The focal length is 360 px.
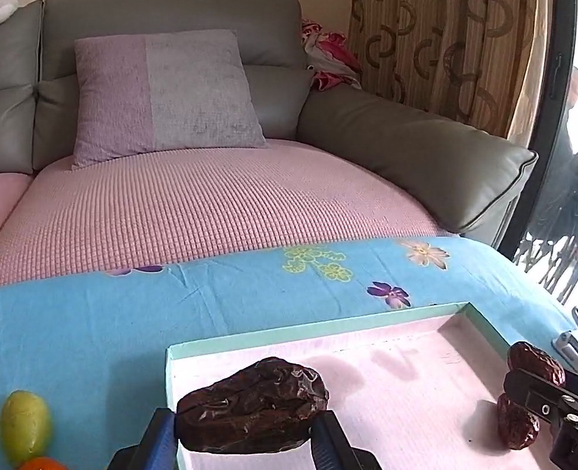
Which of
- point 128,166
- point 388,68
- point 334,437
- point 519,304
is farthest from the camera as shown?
point 388,68

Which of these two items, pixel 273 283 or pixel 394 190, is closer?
pixel 273 283

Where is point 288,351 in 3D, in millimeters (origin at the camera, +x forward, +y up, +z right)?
(257, -86, 0)

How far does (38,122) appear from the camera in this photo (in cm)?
71.2

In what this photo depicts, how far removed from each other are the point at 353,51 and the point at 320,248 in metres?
1.25

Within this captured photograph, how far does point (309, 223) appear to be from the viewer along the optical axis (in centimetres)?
50.3

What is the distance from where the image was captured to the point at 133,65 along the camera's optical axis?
0.67 m

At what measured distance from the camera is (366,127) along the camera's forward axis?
819mm

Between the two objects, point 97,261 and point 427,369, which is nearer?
point 427,369

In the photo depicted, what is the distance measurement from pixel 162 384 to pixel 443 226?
554 mm

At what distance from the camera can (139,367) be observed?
23.0 cm

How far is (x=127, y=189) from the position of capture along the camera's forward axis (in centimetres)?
50.1

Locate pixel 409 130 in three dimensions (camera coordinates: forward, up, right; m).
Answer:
(0.736, 0.239, 0.264)

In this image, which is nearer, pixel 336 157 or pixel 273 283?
pixel 273 283

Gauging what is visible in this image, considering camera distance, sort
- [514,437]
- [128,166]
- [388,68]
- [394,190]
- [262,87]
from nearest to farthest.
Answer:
[514,437], [128,166], [394,190], [262,87], [388,68]

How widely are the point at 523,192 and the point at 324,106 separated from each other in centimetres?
65.7

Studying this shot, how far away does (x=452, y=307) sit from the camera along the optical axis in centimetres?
31.9

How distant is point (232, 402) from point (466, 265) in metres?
0.45

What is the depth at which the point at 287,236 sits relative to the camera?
1.554 feet

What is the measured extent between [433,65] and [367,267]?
3.001 feet

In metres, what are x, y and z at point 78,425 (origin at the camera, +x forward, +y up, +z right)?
(0.177, -0.117, -0.135)

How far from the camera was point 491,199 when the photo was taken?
0.61 metres

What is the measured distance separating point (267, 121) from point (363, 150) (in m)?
0.29
